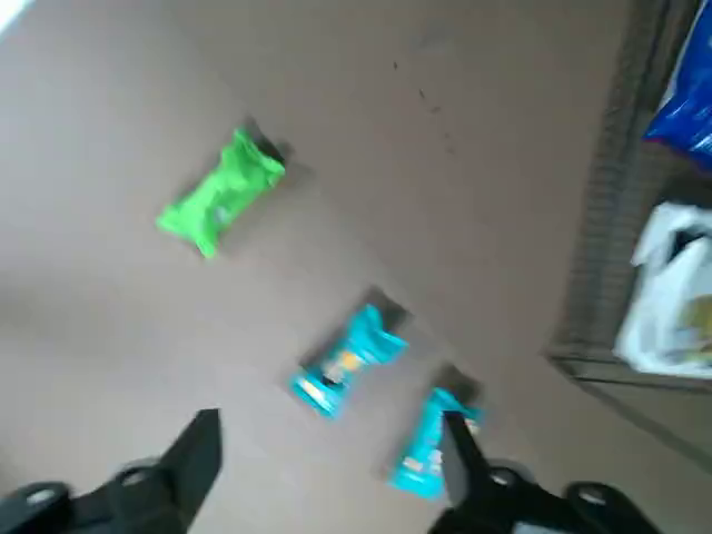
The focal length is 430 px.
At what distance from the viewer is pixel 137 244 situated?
43.1 centimetres

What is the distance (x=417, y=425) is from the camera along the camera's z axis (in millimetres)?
464

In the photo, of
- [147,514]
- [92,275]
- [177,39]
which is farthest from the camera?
[92,275]

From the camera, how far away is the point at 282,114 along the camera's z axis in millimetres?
408

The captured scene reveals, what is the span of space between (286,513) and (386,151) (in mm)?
411

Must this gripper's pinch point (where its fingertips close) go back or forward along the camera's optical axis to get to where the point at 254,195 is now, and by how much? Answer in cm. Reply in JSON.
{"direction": "forward", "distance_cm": 25.3}

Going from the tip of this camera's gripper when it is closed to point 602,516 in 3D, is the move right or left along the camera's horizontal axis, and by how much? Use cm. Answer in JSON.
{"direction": "right", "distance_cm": 5.8}

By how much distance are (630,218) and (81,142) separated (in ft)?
1.777

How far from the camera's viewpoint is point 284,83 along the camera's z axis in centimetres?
40.3

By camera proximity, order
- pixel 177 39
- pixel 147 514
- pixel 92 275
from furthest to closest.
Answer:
1. pixel 92 275
2. pixel 177 39
3. pixel 147 514

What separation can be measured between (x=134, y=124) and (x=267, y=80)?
13.6cm

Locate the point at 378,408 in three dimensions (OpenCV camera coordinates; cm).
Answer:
(2.3, 15.0, 46.1)

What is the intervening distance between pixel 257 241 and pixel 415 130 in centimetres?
18.8

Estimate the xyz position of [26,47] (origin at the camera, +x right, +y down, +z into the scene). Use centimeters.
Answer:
(-30.7, -20.6, 39.8)

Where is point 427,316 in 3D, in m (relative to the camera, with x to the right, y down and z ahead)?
(0.072, 0.049, 0.443)

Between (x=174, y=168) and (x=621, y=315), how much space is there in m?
0.474

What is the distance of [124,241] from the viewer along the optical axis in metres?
0.431

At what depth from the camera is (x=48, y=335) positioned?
44.9 centimetres

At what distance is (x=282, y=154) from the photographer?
16.33 inches

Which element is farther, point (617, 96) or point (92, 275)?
point (92, 275)

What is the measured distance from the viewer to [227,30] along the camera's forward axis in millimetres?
395

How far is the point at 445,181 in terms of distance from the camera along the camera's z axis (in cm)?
41.9

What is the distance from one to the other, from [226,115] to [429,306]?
0.274 m

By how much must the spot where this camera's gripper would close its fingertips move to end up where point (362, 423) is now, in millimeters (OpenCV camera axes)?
(14, 112, 309)

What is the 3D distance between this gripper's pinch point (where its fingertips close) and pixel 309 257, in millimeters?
288

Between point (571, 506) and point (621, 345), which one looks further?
point (621, 345)
